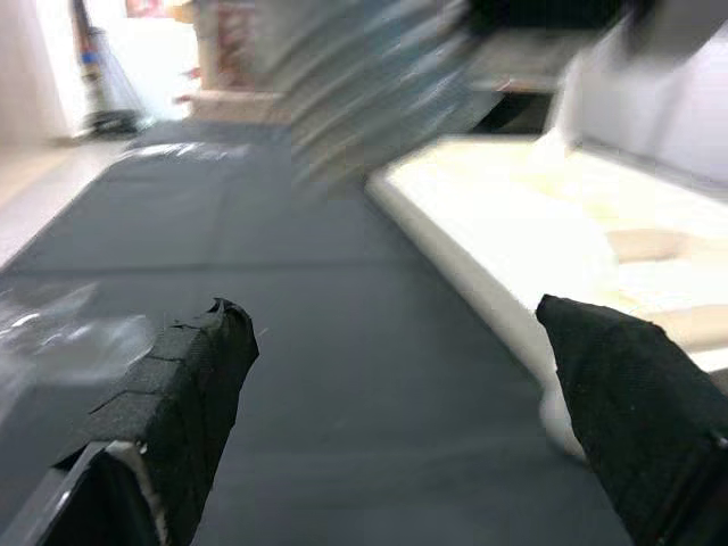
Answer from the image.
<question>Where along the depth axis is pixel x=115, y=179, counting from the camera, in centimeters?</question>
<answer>I'd estimate 54.7 cm.</answer>
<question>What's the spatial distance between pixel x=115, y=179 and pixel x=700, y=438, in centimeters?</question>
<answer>Best guess: 61.1 cm.</answer>
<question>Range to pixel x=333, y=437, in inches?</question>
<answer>Looks like 9.1 in.</answer>
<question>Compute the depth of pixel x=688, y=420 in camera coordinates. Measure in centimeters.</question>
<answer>The depth is 6.2 cm.</answer>
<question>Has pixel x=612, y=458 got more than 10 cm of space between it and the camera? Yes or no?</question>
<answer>no</answer>
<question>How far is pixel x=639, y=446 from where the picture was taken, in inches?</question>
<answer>About 2.8 in from the camera.</answer>
